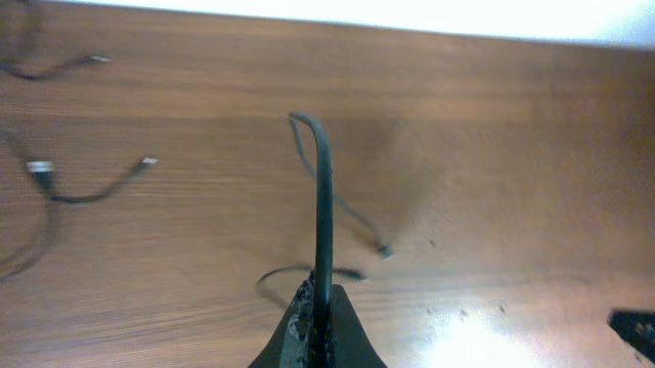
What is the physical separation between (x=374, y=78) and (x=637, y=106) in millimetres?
518

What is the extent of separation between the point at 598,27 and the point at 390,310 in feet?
1.933

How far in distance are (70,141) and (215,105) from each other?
0.175 m

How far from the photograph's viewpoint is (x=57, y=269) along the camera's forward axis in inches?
14.71

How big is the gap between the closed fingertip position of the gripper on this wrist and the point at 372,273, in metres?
0.375

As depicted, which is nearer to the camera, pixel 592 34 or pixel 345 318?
pixel 345 318

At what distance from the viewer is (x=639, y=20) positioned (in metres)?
0.551

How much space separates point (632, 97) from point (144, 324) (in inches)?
34.48

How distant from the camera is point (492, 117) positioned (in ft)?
1.754

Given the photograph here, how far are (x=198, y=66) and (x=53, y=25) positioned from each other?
0.175m

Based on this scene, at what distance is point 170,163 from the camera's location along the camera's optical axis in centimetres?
41.7

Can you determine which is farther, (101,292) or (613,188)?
(613,188)

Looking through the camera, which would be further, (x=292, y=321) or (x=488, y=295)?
(x=488, y=295)

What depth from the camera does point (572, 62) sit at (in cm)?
58.9

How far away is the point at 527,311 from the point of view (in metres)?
0.500

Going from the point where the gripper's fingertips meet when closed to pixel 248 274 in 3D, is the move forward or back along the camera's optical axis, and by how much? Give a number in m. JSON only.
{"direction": "forward", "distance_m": 0.324}

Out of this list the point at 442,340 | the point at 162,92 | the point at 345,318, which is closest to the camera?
the point at 345,318

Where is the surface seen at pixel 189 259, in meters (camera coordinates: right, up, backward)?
(-0.170, -0.091, -0.406)

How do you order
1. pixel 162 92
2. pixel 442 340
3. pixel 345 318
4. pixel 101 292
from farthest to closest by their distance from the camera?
pixel 442 340
pixel 162 92
pixel 101 292
pixel 345 318

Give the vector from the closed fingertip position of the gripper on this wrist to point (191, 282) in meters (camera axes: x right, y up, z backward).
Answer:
(-0.165, -0.086, -0.308)

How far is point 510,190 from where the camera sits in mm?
523

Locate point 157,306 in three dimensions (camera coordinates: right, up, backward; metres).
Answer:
(-0.203, -0.144, -0.391)

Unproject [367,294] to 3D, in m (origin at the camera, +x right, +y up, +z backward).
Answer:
(0.054, -0.149, -0.449)

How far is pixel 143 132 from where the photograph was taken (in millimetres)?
415

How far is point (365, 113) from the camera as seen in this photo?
1.592 ft

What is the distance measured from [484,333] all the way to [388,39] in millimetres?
463

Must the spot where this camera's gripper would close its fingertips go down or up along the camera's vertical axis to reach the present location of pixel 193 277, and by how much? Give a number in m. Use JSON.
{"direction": "down", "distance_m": 0.080}
